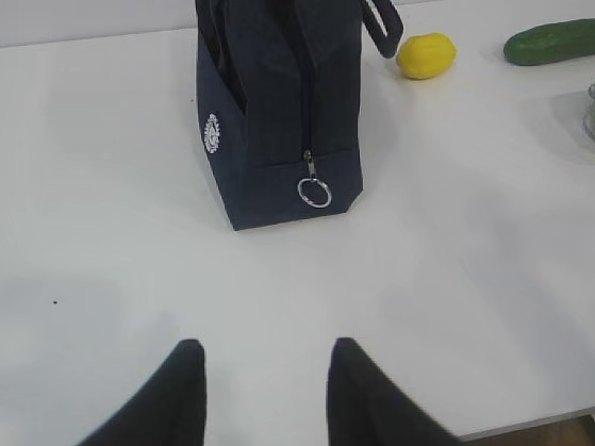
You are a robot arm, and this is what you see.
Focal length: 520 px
To get the cucumber sliding toward the lemon, which side of it do I hit, right or left, camera view?
A: right
B: left
A

Of the cucumber and the lemon, how many sit further right in the photo than the lemon: none or one?
A: one
B: none
A

